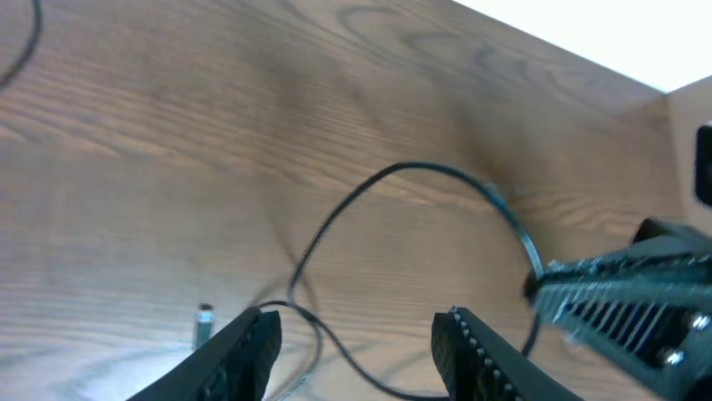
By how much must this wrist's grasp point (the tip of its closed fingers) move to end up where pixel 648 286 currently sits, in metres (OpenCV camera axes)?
(0.127, 0.004, 0.060)

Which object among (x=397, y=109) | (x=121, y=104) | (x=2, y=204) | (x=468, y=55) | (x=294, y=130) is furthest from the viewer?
(x=468, y=55)

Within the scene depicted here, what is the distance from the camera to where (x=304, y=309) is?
0.404m

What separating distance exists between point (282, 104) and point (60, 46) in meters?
0.221

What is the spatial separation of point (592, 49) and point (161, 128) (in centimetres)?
76.3

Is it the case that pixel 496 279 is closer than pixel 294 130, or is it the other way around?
pixel 294 130

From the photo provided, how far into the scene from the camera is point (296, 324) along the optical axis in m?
0.398

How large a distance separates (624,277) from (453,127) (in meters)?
0.408

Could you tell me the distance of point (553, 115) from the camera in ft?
2.116

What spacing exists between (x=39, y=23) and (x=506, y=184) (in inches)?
23.72

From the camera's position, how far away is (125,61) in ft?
1.225

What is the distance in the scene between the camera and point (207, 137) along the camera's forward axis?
0.395m

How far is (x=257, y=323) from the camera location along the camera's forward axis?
0.090m

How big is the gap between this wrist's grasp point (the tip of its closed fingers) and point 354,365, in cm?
35.6

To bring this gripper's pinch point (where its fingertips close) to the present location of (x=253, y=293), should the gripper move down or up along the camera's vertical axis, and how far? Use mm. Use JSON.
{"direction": "down", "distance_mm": 65}

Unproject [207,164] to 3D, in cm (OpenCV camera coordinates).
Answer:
(-16.4, -4.0, 39.0)

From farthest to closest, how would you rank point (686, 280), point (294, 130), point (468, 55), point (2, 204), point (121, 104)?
point (468, 55) > point (294, 130) > point (121, 104) > point (2, 204) > point (686, 280)

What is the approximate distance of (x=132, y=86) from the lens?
373 millimetres

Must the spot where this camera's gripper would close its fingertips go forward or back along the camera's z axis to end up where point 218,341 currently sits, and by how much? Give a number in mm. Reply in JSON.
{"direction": "back", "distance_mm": 22}

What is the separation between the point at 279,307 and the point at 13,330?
0.736 ft

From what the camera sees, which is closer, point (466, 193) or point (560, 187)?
point (466, 193)

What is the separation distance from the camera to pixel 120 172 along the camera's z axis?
13.95 inches

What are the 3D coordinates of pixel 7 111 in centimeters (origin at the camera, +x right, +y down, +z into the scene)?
(-32.0, -8.1, 32.6)

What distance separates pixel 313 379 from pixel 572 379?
0.415 meters

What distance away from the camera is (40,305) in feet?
1.023

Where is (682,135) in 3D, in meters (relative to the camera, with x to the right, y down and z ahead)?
(0.717, -0.146, 0.793)
